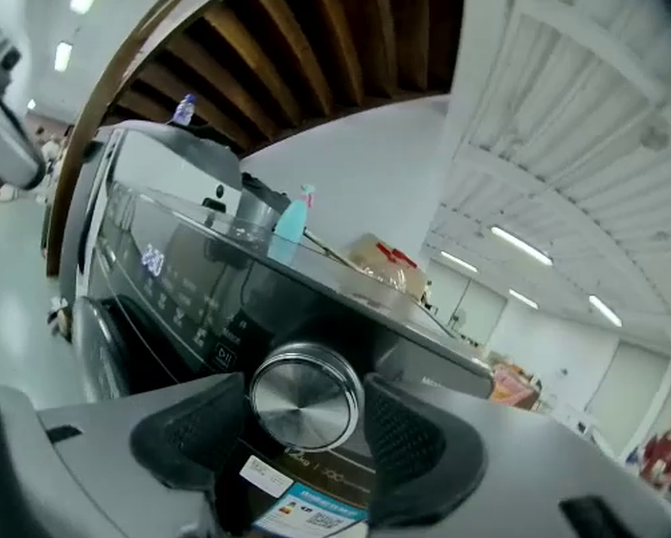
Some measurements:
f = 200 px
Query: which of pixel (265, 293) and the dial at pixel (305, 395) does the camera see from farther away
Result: Pixel (265, 293)
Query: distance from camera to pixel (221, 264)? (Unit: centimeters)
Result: 12.5 cm
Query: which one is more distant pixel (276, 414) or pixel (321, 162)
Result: Pixel (321, 162)
